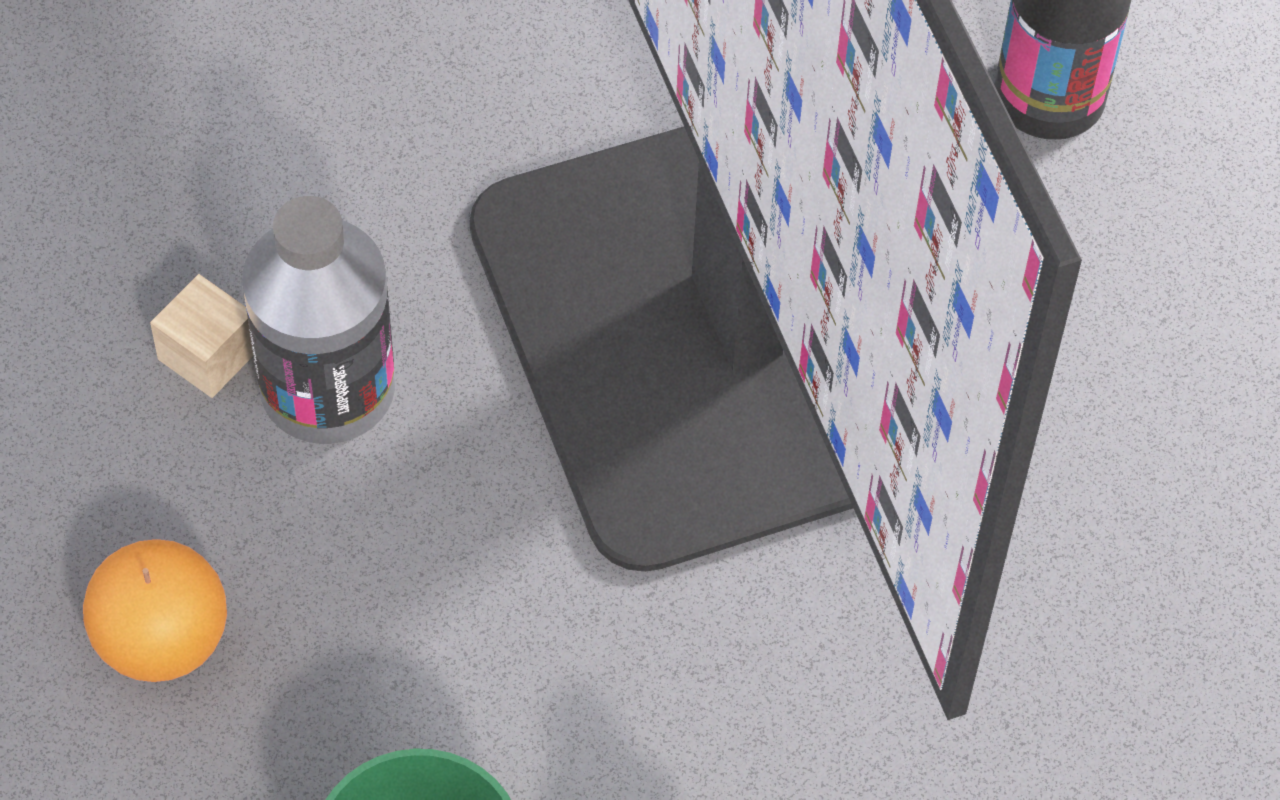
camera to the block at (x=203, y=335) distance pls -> approx. 5.0 ft
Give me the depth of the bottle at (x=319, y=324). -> approx. 4.8 ft
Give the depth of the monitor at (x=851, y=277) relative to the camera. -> approx. 4.1 ft
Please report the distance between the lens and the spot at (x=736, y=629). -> approx. 4.9 ft
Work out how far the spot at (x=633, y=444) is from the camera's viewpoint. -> approx. 5.0 ft
